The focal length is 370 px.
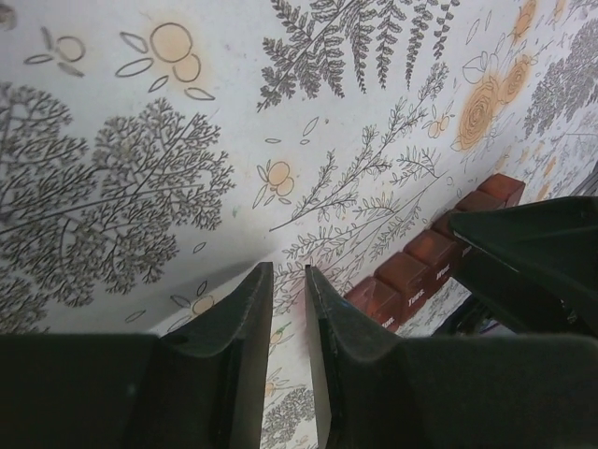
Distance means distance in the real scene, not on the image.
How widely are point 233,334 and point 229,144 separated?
0.223 feet

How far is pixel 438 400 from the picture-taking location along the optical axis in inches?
1.20

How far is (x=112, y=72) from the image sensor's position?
9.1cm

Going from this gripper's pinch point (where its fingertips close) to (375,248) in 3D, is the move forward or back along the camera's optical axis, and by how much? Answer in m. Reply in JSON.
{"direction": "forward", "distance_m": 0.068}

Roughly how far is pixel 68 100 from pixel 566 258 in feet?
0.80

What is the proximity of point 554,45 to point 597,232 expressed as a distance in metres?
0.14

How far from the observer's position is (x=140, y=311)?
0.426 ft

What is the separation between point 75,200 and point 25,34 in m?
0.04

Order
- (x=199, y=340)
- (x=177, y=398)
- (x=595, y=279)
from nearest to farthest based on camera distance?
1. (x=177, y=398)
2. (x=199, y=340)
3. (x=595, y=279)

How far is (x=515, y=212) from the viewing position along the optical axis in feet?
0.75

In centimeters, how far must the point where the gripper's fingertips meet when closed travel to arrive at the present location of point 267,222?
2.2

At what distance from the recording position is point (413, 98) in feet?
0.57

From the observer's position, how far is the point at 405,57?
0.520ft

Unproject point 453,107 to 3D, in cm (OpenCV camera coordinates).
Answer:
(9.0, -6.7, 20.2)

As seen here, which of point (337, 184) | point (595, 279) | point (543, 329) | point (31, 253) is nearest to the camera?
point (31, 253)

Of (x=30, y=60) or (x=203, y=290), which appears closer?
(x=30, y=60)

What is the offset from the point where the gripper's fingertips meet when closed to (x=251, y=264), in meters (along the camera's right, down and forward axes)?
(-0.016, -0.003, 0.006)

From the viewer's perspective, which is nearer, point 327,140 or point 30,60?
point 30,60

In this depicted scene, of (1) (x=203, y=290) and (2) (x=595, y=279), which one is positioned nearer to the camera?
(1) (x=203, y=290)

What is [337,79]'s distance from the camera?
0.14 meters

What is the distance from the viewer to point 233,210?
136mm

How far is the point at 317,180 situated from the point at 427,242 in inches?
4.58

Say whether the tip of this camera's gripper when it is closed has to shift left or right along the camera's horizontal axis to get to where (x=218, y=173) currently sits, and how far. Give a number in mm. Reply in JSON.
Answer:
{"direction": "left", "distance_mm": 24}

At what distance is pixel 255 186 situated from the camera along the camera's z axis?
13.8 cm

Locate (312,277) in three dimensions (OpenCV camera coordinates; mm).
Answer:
(7, 17, 127)

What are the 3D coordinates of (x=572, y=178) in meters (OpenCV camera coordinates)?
(0.358, -0.063, 0.461)

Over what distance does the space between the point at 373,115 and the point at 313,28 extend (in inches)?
2.04
